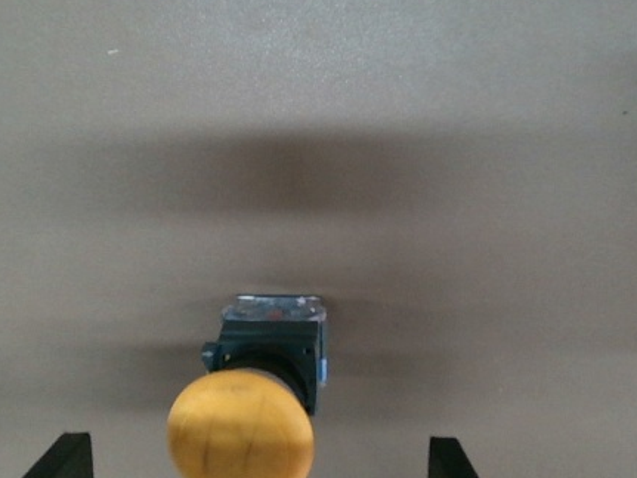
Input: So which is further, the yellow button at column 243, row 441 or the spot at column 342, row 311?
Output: It's the spot at column 342, row 311.
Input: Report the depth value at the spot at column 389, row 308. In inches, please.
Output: 8.6 in or so.
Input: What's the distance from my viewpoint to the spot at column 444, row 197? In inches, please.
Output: It's roughly 8.1 in from the lens.
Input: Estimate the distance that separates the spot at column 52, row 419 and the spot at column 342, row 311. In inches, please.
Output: About 5.0 in, straight-line.
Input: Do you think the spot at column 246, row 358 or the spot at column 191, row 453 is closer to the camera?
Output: It's the spot at column 191, row 453.
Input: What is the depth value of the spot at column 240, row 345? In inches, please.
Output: 7.0 in from the camera.
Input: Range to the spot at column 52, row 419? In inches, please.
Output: Estimated at 9.1 in.
